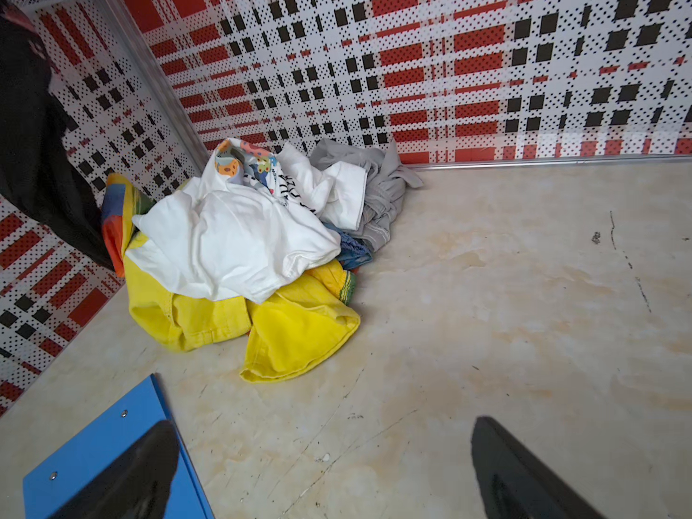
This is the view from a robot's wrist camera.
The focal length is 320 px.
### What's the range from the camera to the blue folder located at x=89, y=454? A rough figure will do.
It's roughly 35 centimeters from the lens.

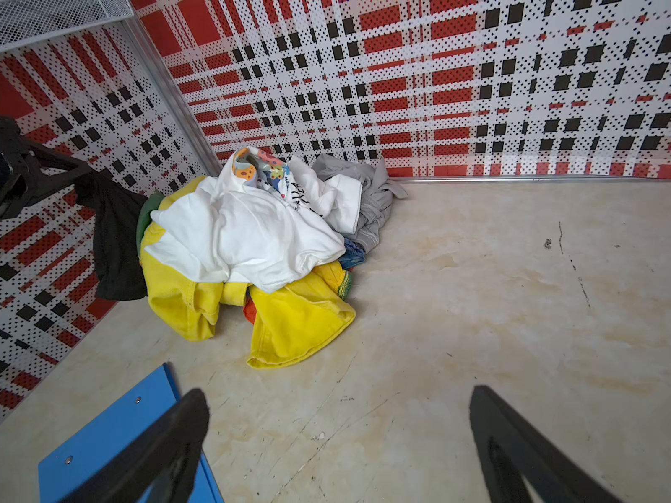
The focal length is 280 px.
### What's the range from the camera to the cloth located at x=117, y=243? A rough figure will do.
It's roughly 38 centimeters from the lens.

